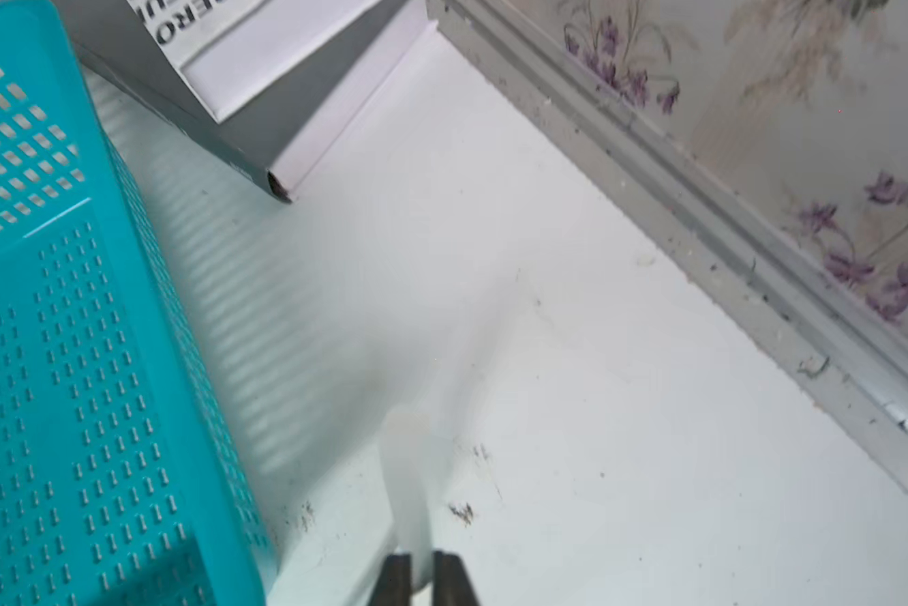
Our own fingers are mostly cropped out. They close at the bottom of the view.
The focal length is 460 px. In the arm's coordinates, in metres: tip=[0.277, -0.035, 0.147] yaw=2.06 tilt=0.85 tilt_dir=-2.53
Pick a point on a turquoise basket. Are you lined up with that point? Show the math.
Turquoise basket: at (16, 554)
Spot straight below the gripper: (455, 542)
Gap right in the image: about -0.240 m
Gap up in the image: about -0.009 m
Image right, in the arm's axes = (cos(yaw), sin(yaw)) = (cos(2.06), sin(2.06)) = (-0.470, 0.883)
Image up, in the arm's axes = (-sin(yaw), cos(yaw)) = (-0.883, -0.470)
Move = gap right * image right + gap up * image up = -0.240 * (-0.470, 0.883) + (-0.009) * (-0.883, -0.470) = (0.121, -0.208) m
New position = tip + move = (0.277, -0.035) + (0.121, -0.208) = (0.398, -0.243) m
Distance to move = sqrt(0.121^2 + (-0.208)^2) = 0.241 m
Lined up (within 0.02 m)? 0.241 >= 0.02, so no
